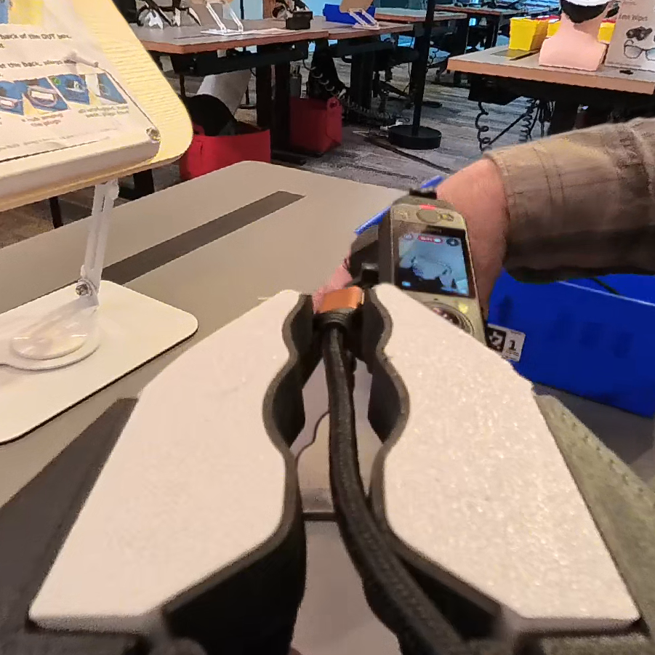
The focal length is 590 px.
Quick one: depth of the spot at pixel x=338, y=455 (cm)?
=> 9.7 cm
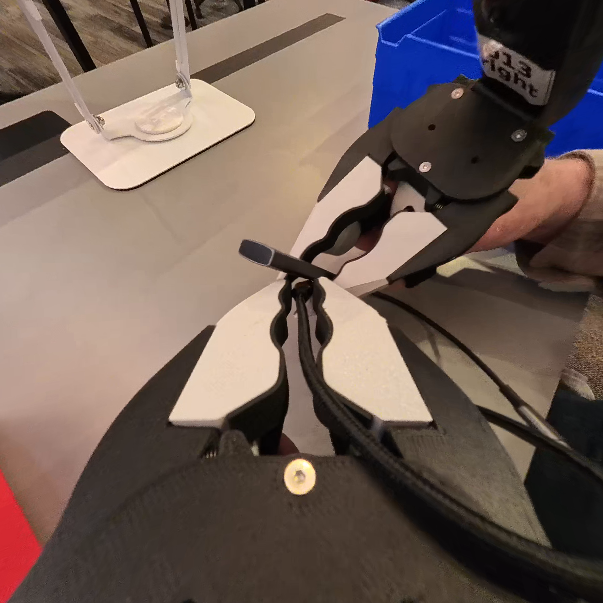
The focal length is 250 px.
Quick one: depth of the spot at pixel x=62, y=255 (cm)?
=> 25.5 cm
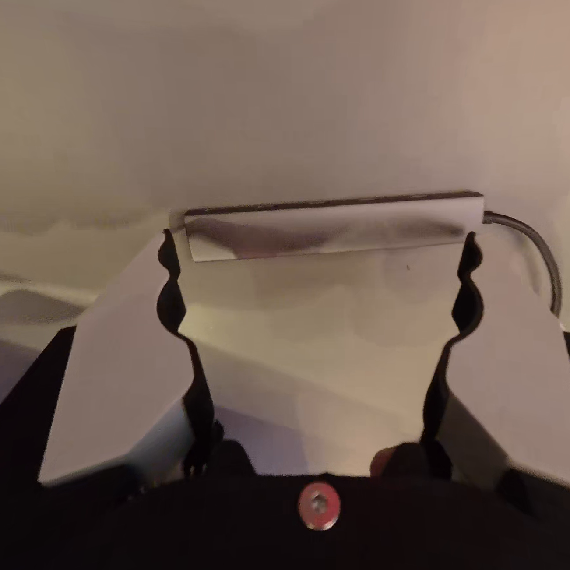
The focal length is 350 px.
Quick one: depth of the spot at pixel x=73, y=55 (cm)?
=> 12.3 cm
